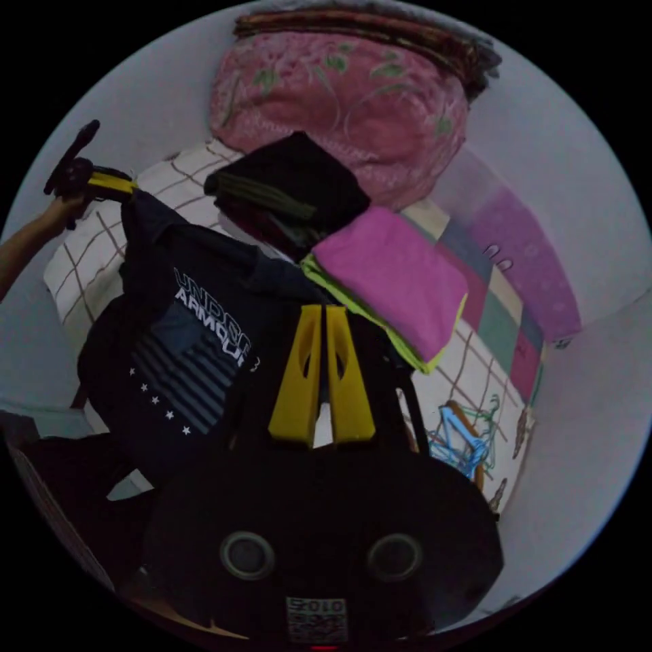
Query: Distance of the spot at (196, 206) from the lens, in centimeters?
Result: 60.2 centimeters
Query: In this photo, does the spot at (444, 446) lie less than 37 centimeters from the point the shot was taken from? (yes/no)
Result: no
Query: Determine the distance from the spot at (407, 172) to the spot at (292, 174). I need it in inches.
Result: 22.1 inches
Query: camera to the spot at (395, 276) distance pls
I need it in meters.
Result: 0.430 meters
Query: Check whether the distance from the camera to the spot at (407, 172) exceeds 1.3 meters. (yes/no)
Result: no
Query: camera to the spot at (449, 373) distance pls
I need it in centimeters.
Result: 70.5 centimeters
